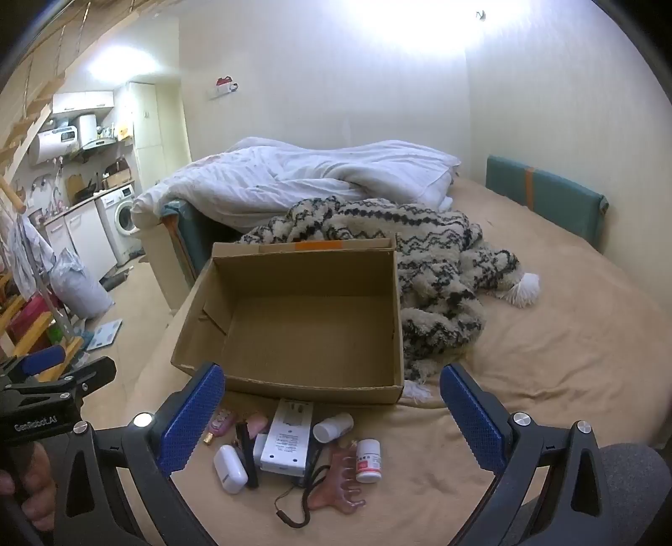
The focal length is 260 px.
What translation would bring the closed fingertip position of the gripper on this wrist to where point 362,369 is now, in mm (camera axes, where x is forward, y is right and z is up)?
(215, 37, -70)

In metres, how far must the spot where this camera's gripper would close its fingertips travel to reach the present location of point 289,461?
0.154

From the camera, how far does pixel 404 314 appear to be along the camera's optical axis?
0.362m

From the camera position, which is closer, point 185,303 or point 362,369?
point 362,369

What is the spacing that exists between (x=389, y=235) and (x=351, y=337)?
0.905 ft

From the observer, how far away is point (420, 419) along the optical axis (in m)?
0.280

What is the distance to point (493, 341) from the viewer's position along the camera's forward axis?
14.23 inches

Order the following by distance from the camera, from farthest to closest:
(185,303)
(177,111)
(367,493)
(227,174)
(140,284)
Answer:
(177,111) > (140,284) > (227,174) > (185,303) > (367,493)

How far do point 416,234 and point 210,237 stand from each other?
1.962 ft

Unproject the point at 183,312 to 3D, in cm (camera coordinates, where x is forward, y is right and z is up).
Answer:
(51.5, -34.1, -4.7)

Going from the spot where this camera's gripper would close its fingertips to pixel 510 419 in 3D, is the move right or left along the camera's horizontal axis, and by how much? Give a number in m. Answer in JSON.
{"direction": "right", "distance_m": 0.056}

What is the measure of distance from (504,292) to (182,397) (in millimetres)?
543

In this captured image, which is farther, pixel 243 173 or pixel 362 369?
pixel 243 173

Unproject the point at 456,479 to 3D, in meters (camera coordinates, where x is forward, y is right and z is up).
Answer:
(0.205, 0.134, -0.207)

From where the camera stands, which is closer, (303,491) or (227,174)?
(303,491)

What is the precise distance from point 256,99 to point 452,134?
142.1cm

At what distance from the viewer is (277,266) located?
382mm

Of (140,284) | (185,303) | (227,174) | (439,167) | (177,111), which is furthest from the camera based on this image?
(177,111)

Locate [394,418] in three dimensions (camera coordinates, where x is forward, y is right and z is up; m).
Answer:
(0.288, 0.074, -0.158)

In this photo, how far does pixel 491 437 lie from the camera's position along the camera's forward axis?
0.061 m

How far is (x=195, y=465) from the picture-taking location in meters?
0.235

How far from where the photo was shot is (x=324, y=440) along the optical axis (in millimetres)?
253

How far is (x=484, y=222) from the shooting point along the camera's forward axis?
0.852 meters

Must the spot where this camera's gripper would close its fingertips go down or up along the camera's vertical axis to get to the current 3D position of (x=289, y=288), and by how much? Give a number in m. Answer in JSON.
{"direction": "up", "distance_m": 0.042}

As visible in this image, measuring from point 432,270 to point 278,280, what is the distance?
259 mm

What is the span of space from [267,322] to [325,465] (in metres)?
0.245

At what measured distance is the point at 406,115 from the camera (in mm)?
1447
